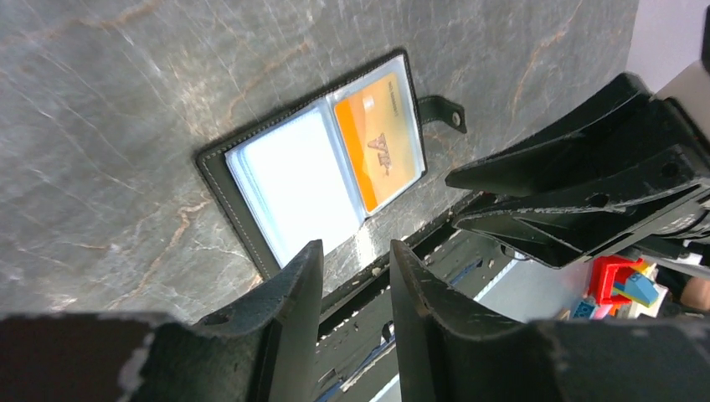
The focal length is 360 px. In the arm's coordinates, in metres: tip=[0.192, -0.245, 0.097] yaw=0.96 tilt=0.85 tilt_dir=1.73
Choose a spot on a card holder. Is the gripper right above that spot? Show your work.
Card holder: at (304, 173)
Where the gripper would land: (267, 199)
Error right in the picture ~ 0.025 m
Error up in the picture ~ 0.011 m
Picture right, in the arm's axes = (cos(yaw), sin(yaw)) = (cos(0.96), sin(0.96)) = (0.574, 0.819)
Picture up, in the arm's axes = (-sin(yaw), cos(yaw)) = (-0.819, 0.574)
Move = error right * picture right + error up * picture up = 0.025 * (0.574, 0.819) + 0.011 * (-0.819, 0.574) = (0.005, 0.027) m
New position = tip + move = (0.192, -0.245) + (0.005, 0.027) = (0.197, -0.218) m
Distance to move = sqrt(0.005**2 + 0.027**2) = 0.027 m
Lined up (within 0.02 m)? 0.027 >= 0.02, so no
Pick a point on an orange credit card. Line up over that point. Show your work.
Orange credit card: at (371, 115)
Where the gripper would land: (267, 199)
Error right in the picture ~ 0.077 m
Error up in the picture ~ 0.043 m
Picture right, in the arm's axes = (cos(yaw), sin(yaw)) = (cos(0.96), sin(0.96)) = (0.574, 0.819)
Picture up, in the arm's axes = (-sin(yaw), cos(yaw)) = (-0.819, 0.574)
Move = error right * picture right + error up * picture up = 0.077 * (0.574, 0.819) + 0.043 * (-0.819, 0.574) = (0.009, 0.088) m
New position = tip + move = (0.192, -0.245) + (0.009, 0.088) = (0.201, -0.157) m
Distance to move = sqrt(0.009**2 + 0.088**2) = 0.088 m
Lined up before moving (within 0.02 m)? 0.088 >= 0.02, so no
